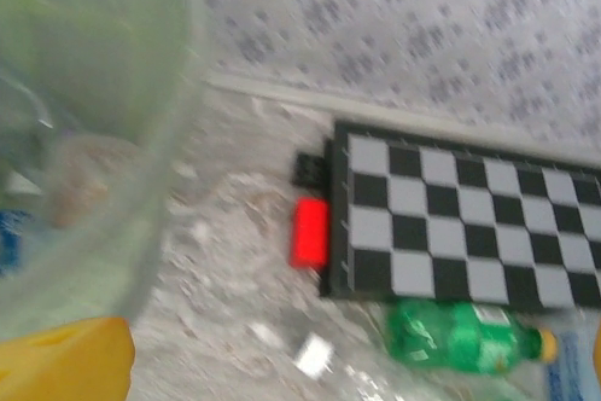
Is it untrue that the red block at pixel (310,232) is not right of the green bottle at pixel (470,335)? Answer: No
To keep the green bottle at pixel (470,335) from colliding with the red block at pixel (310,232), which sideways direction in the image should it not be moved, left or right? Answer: Left
